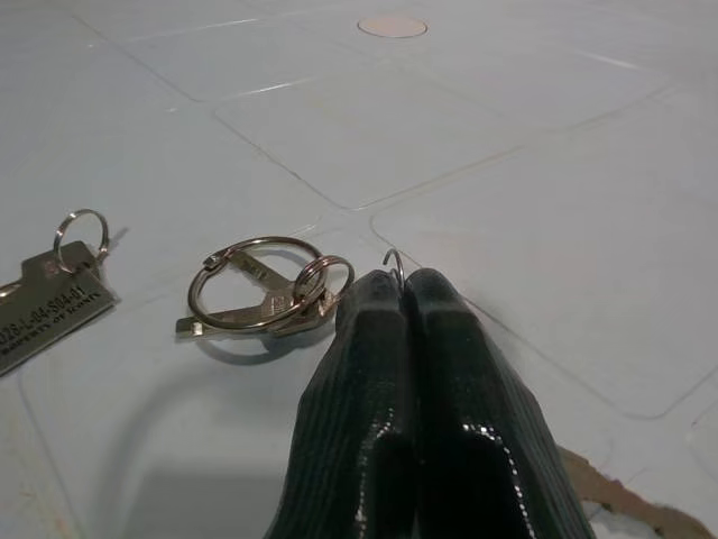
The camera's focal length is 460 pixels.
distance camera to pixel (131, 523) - 8.4 cm
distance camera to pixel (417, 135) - 19.2 cm
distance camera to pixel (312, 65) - 24.2 cm
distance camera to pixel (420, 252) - 14.1 cm
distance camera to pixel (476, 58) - 25.7 cm
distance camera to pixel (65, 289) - 12.3 cm
